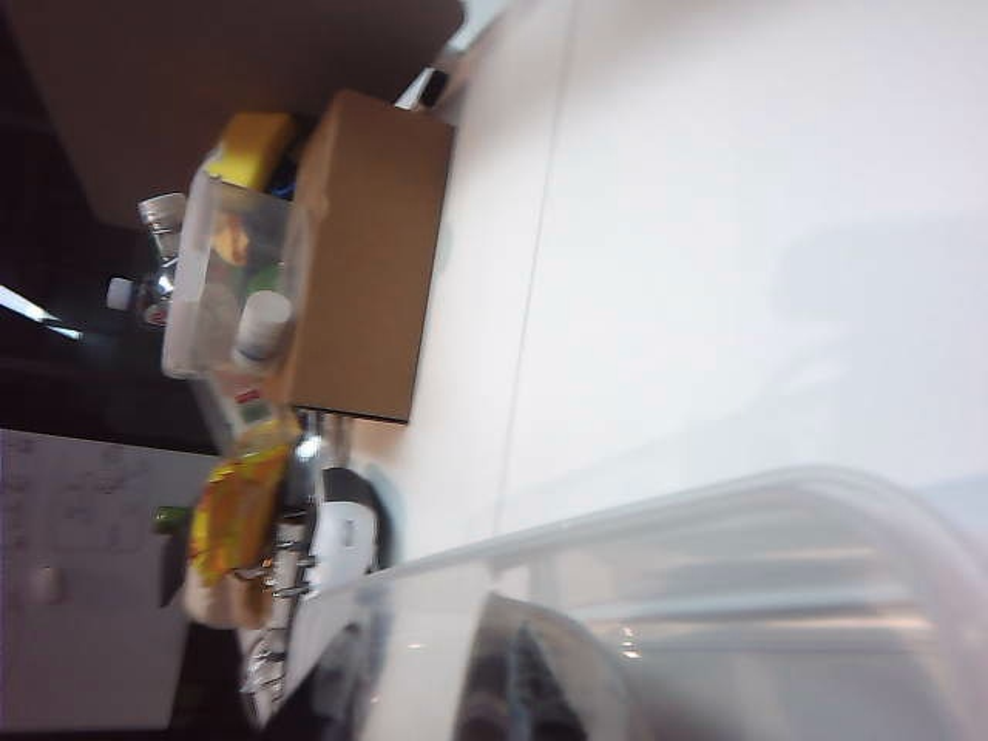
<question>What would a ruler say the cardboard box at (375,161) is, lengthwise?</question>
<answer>0.236 meters</answer>
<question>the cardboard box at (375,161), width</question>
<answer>0.090 meters</answer>
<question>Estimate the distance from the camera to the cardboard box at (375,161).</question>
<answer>0.532 meters</answer>
